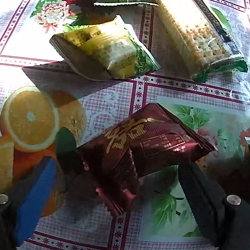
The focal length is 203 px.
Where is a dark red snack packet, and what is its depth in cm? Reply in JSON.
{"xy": [142, 147], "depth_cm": 9.9}
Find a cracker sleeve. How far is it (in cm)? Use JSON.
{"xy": [194, 29], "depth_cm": 14.0}
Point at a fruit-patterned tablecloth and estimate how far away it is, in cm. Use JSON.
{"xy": [119, 236], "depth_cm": 10.7}
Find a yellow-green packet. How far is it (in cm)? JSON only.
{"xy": [105, 48], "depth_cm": 12.0}
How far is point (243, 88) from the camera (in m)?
0.146
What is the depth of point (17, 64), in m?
0.146
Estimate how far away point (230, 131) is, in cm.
13.4
